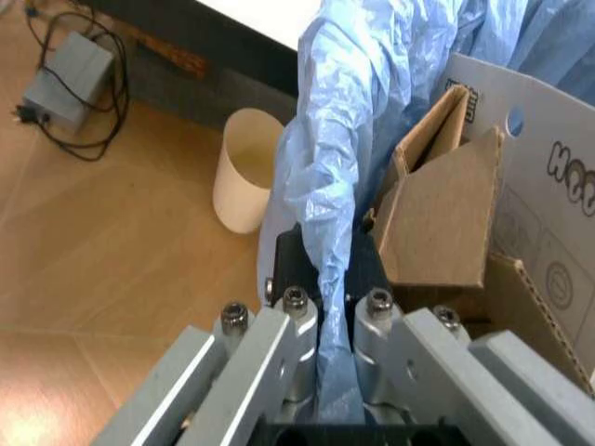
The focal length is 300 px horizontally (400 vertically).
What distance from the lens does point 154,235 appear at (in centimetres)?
88.3

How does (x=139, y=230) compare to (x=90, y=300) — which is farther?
(x=139, y=230)

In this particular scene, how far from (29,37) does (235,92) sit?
0.633 m

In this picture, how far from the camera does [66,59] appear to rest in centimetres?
89.9

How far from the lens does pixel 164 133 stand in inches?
39.99

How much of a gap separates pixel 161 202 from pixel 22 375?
0.445 meters

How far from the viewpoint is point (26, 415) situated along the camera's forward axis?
2.082 ft

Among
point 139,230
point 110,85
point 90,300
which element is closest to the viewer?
point 90,300

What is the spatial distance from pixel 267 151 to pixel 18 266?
2.243 ft

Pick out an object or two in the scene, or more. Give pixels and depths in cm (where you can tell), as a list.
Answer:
- blue liner (324,224)
- cream bin (244,181): 80.0 cm

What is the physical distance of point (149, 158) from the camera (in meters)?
0.962

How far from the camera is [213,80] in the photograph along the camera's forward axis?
1.002 meters

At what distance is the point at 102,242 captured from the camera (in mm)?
816

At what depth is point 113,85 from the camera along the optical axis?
0.994 metres

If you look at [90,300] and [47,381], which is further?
[90,300]

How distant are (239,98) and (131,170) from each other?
390 mm

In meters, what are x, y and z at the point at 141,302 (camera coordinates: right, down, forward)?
(-0.413, 0.157, 0.806)

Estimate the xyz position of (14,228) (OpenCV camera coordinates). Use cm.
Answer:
(-69.6, 0.7, 74.0)
